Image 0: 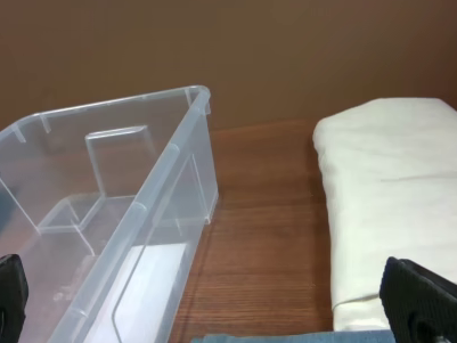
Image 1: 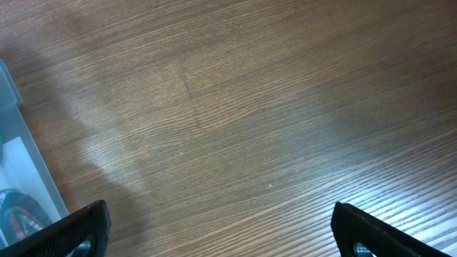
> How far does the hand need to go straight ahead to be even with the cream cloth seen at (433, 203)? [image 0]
approximately 7.3 inches
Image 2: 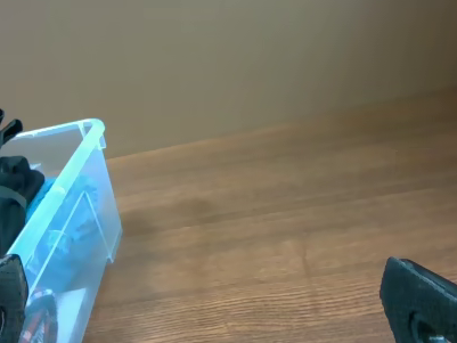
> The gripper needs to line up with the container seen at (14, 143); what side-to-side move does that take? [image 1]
left by 10.3 inches
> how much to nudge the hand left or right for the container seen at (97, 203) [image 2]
left by 4.7 inches
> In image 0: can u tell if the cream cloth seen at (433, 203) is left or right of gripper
right
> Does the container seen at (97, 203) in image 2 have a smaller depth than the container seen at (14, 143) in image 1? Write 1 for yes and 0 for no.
0
